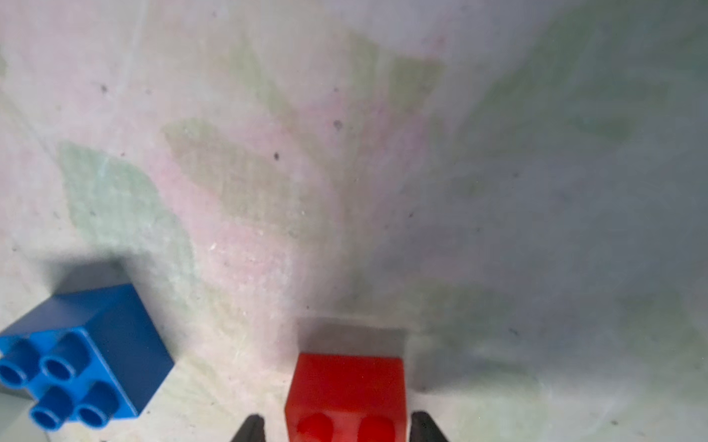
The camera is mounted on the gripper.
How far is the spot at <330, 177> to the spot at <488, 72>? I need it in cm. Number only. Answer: 3.9
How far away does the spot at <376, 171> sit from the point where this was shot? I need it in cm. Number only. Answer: 8.0
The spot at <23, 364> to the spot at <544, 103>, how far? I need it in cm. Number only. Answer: 13.9
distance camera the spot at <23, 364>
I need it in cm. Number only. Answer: 8.0
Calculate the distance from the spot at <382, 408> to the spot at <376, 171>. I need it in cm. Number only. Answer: 5.5
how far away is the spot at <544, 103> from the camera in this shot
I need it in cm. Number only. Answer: 7.3
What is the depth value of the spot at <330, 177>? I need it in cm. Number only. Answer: 8.1
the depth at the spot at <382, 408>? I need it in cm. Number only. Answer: 8.4
